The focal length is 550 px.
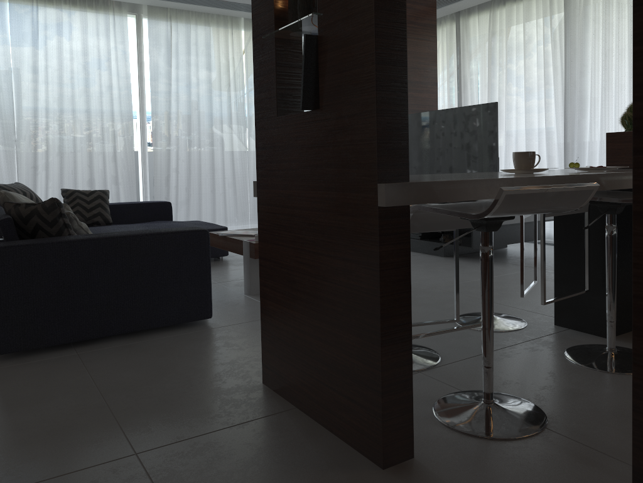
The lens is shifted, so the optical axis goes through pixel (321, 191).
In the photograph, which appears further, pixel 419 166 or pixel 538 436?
pixel 419 166

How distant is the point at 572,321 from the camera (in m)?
2.65

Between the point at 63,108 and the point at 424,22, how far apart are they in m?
3.76

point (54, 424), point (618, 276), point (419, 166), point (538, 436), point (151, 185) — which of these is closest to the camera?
point (538, 436)

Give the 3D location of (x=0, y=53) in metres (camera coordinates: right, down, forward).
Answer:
(-3.04, -1.31, 5.26)

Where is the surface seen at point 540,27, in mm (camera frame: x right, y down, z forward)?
(2216, -1664, 5616)

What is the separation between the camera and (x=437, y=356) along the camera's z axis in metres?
2.31

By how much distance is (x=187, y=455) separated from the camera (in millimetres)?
1573

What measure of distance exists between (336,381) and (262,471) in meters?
0.32

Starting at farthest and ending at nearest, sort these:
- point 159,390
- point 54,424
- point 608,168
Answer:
point 608,168, point 159,390, point 54,424

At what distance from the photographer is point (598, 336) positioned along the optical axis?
99.9 inches

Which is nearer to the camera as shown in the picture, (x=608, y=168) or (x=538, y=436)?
(x=538, y=436)

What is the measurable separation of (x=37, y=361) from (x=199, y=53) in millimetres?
4502

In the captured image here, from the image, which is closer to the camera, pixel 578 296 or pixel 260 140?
pixel 260 140

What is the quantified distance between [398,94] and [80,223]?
6.88ft

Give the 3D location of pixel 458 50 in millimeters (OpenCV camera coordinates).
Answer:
(1620, -1666, 6549)

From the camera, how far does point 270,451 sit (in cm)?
158

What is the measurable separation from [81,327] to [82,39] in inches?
155

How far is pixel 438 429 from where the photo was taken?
1.69 meters

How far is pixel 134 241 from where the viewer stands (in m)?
2.67

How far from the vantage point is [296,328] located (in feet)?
6.05

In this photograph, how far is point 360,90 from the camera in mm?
1484

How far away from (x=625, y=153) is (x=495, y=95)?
123 inches
